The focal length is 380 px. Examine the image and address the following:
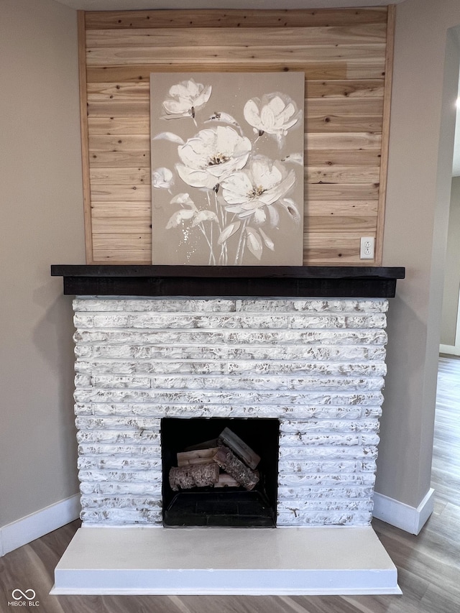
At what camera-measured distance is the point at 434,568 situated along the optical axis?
67.2 inches

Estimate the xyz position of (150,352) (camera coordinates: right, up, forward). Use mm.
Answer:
(-367, -213, 1748)

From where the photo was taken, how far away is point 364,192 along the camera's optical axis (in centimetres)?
191

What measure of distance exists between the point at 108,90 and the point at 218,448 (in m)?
1.93

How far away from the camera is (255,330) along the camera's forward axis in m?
1.73

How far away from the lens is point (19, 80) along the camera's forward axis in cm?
171

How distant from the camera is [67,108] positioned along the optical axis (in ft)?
6.06

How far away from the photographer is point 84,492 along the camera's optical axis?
182 centimetres

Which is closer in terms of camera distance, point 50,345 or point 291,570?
point 291,570

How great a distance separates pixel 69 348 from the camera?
1960 mm

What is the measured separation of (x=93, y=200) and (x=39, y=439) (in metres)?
1.23

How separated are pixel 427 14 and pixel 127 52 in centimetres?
140

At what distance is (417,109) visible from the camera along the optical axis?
69.9 inches

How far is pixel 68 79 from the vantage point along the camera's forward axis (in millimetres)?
1841

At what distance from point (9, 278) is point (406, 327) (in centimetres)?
192

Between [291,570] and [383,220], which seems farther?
[383,220]

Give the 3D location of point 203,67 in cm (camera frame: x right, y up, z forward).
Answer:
(-13, 117, 185)

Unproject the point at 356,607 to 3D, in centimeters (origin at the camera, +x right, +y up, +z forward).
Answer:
(50, -120, 151)

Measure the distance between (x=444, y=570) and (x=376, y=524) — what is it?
0.35m

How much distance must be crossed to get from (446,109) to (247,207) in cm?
102
